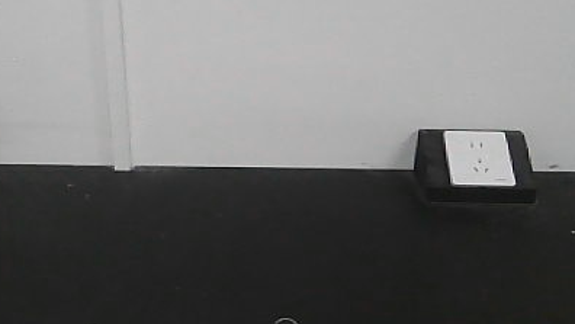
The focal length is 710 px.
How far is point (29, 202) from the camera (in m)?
0.993
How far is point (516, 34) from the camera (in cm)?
98.1
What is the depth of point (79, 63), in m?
1.010
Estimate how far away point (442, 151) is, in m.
0.995
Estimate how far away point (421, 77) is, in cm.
100.2
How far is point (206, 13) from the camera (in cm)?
98.0
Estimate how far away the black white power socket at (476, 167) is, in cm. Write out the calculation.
Edge pixels: (476, 130), (476, 204)
True span ≈ 10.8 cm
Span in pixels = 204 − 130 = 74 px
Depth = focal length × true span / span in pixels = 710 × 10.8 / 74 = 103.6 cm
